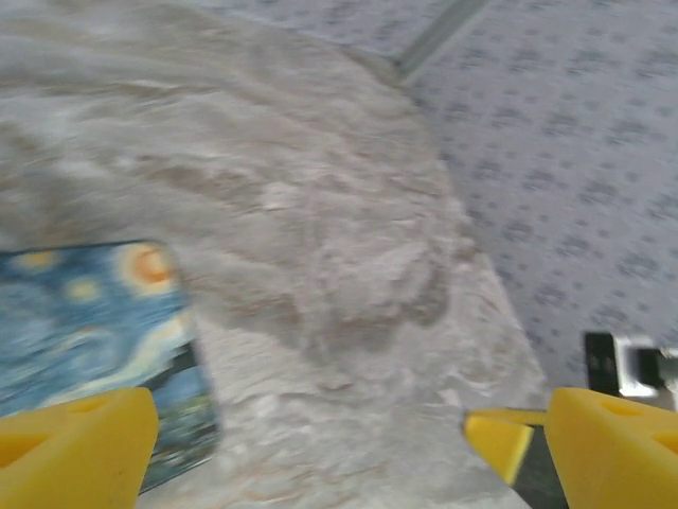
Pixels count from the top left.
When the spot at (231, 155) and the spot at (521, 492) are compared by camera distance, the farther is the spot at (231, 155).
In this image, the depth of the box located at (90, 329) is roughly 8 inches.
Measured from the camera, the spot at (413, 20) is 27 inches away.
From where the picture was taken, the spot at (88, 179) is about 12 inches away.
